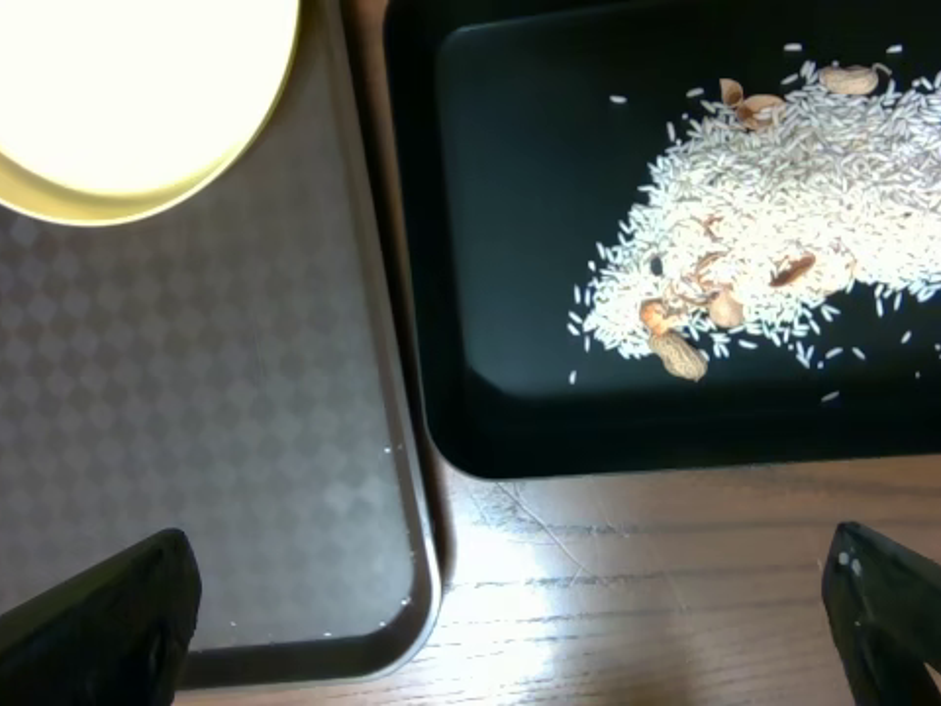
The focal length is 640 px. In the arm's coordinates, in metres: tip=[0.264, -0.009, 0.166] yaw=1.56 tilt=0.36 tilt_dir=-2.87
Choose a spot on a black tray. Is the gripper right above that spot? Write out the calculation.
Black tray: at (504, 424)
Spot straight below the gripper: (544, 395)
Gap right in the picture ≈ -0.017 m
Gap up in the picture ≈ -0.012 m
Picture right, in the arm's axes = (cos(yaw), sin(yaw)) = (cos(1.56), sin(1.56)) = (0.011, 1.000)
Picture up, in the arm's axes = (-sin(yaw), cos(yaw)) = (-1.000, 0.011)
Move = gap right × picture right + gap up × picture up = -0.017 × (0.011, 1.000) + (-0.012) × (-1.000, 0.011) = (0.012, -0.017) m
New position = tip + move = (0.264, -0.009) + (0.012, -0.017) = (0.276, -0.026) m
Length of the move = √(0.012² + (-0.017)²) = 0.021 m
Lined up (within 0.02 m)? 0.021 ≥ 0.02, so no
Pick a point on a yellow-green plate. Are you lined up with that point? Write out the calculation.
Yellow-green plate: at (73, 89)
Spot straight below the gripper: (544, 395)
Gap right in the picture ≈ -0.205 m
Gap up in the picture ≈ 0.132 m
Picture right, in the arm's axes = (cos(yaw), sin(yaw)) = (cos(1.56), sin(1.56)) = (0.011, 1.000)
Picture up, in the arm's axes = (-sin(yaw), cos(yaw)) = (-1.000, 0.011)
Move = gap right × picture right + gap up × picture up = -0.205 × (0.011, 1.000) + 0.132 × (-1.000, 0.011) = (-0.134, -0.204) m
New position = tip + move = (0.264, -0.009) + (-0.134, -0.204) = (0.130, -0.213) m
Length of the move = √((-0.134)² + (-0.204)²) = 0.244 m
Lined up (within 0.02 m)? 0.244 ≥ 0.02, so no
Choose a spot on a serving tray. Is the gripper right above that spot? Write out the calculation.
Serving tray: at (134, 393)
Spot straight below the gripper: (544, 395)
Gap right in the picture ≈ -0.188 m
Gap up in the picture ≈ -0.003 m
Picture right, in the arm's axes = (cos(yaw), sin(yaw)) = (cos(1.56), sin(1.56)) = (0.011, 1.000)
Picture up, in the arm's axes = (-sin(yaw), cos(yaw)) = (-1.000, 0.011)
Move = gap right × picture right + gap up × picture up = -0.188 × (0.011, 1.000) + (-0.003) × (-1.000, 0.011) = (0.001, -0.188) m
New position = tip + move = (0.264, -0.009) + (0.001, -0.188) = (0.265, -0.197) m
Length of the move = √(0.001² + (-0.188)²) = 0.188 m
Lined up (within 0.02 m)? 0.188 ≥ 0.02, so no
